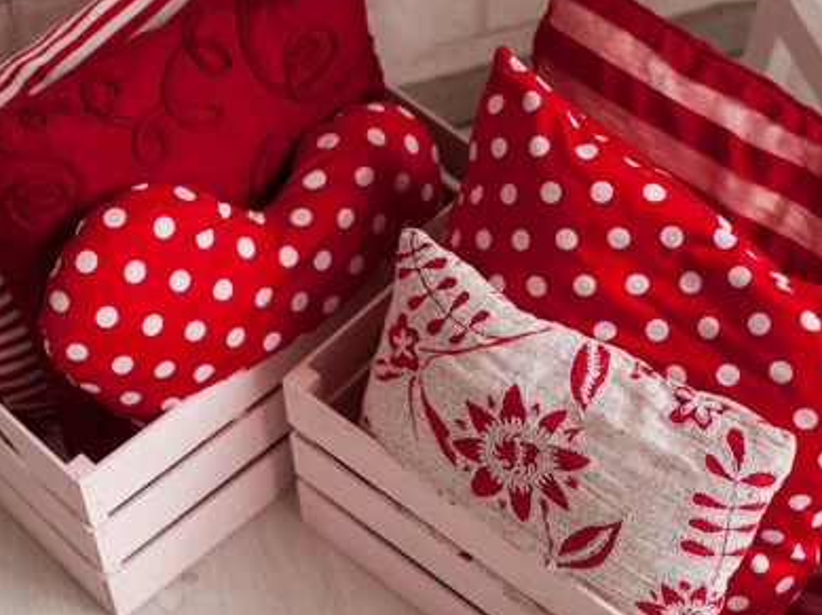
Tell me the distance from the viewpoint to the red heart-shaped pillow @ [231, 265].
1531 mm

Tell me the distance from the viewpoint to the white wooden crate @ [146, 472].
1582 mm

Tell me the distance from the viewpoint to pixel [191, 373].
1562 mm

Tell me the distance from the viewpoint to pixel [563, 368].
1435 mm

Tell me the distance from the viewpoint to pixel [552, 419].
1428 mm

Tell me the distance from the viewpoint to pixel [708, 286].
1441 mm

